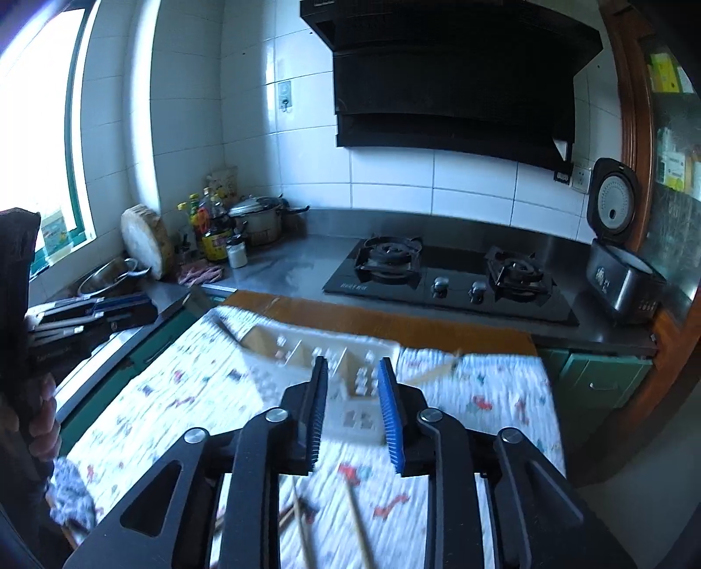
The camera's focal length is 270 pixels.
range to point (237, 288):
30.7 inches
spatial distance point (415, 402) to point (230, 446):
2.6 inches
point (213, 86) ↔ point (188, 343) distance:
47.4 inches
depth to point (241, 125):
39.6 inches
